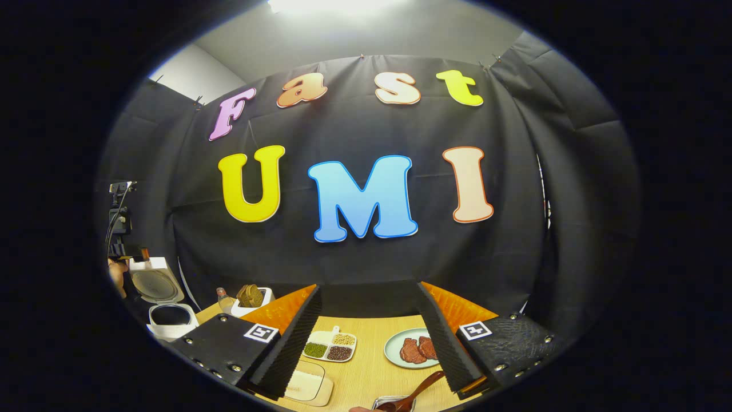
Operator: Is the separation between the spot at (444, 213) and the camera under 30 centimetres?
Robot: no
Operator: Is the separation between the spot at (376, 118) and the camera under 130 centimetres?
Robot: yes
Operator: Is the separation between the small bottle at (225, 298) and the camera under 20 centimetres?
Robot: no
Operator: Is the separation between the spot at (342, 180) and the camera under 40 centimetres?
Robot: no
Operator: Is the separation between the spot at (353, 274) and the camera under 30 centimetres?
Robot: no
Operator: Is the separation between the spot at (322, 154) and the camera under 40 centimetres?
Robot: no
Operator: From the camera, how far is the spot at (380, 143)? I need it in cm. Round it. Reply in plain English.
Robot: Estimated at 59 centimetres.
